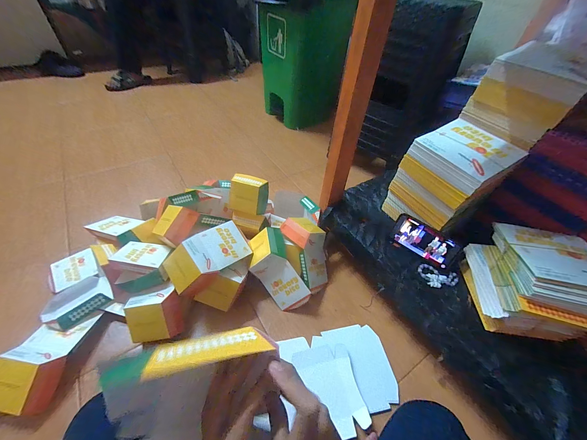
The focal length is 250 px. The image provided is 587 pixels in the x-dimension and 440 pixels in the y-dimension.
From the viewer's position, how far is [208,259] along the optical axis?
0.58 metres

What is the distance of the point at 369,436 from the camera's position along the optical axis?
498mm

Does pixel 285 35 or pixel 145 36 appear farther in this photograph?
pixel 145 36

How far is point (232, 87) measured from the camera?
182.1cm

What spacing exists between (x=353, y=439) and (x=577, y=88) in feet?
2.67

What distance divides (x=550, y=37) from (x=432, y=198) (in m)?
0.57

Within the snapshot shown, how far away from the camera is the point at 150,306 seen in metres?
0.56

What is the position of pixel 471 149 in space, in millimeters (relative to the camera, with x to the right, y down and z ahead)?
(400, -158, 554)

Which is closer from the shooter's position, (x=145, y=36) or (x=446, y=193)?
(x=446, y=193)

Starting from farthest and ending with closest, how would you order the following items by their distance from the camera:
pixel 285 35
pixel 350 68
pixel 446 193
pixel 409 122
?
pixel 285 35 > pixel 409 122 > pixel 446 193 > pixel 350 68

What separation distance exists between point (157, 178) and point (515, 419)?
1.24 meters

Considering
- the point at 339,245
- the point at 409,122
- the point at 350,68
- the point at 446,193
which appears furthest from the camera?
the point at 409,122

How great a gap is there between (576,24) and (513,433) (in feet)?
3.16

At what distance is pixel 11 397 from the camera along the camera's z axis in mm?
484

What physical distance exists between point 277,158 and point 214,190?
44.4 centimetres

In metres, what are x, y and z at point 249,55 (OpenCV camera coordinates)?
(-0.373, -1.408, 2.114)

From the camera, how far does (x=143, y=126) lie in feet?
4.41

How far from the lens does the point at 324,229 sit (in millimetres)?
751

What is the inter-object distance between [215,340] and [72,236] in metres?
0.88

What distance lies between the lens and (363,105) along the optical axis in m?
0.54

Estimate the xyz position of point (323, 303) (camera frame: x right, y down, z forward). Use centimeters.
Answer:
(8.6, 23.9, 70.4)

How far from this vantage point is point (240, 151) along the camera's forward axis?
1.23 meters

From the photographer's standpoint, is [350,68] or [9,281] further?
[9,281]
